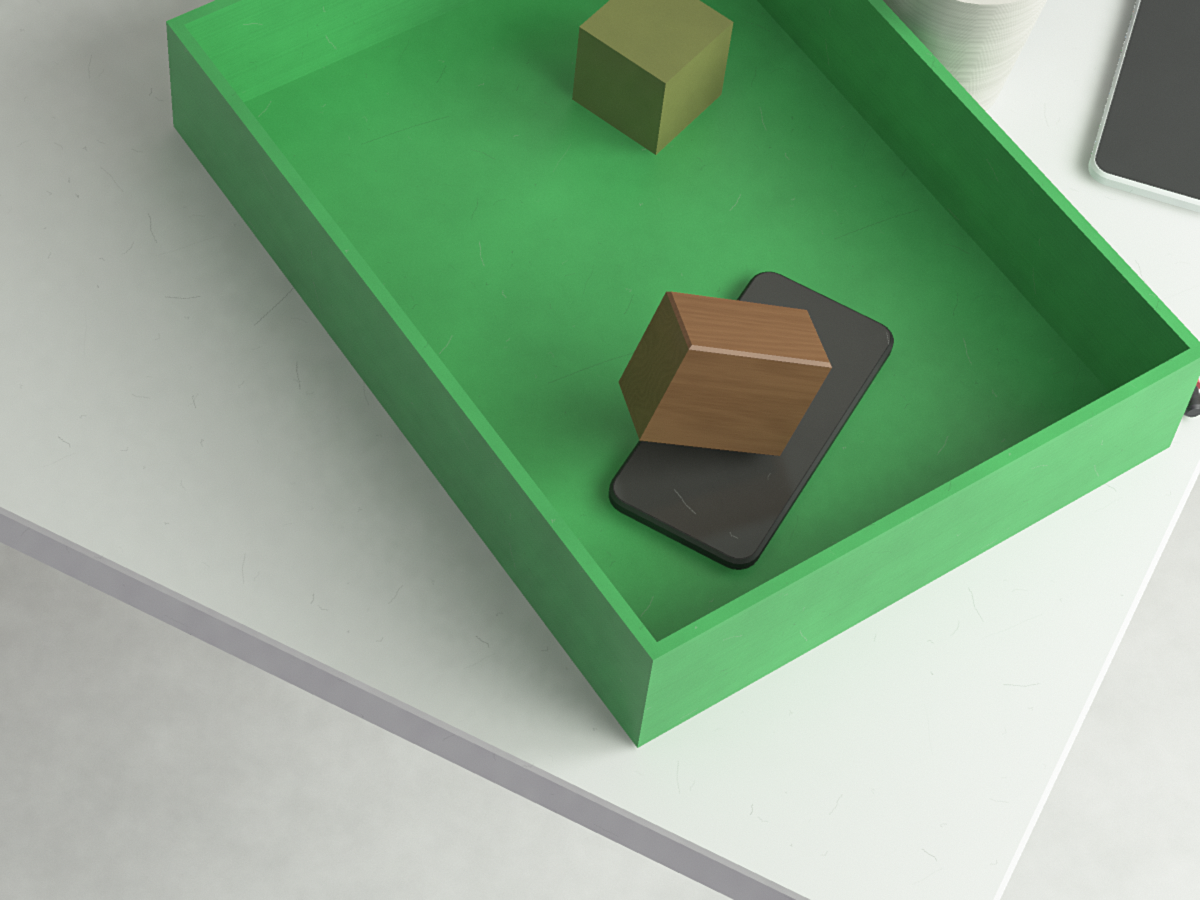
Of point 48,741 and the block at 723,374, nearest the camera position is the block at 723,374.
From where the picture was taken, point 629,454 is about 132cm away.
Point 433,119 lies at roughly 143cm from the camera.
From the viewpoint of this photo, the cube at 651,66 is 139cm away.
From the viewpoint of this photo, point 652,312 is 137cm away.
The distance separating the block at 723,374 and point 453,410 is roughly 12cm.
